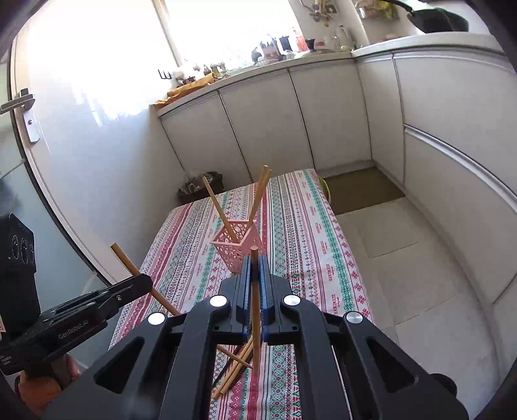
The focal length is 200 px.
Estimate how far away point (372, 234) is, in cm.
74.8
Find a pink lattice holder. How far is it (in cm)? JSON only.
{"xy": [232, 253], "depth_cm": 38.8}
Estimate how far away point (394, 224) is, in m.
0.74
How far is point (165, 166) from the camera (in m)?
1.02
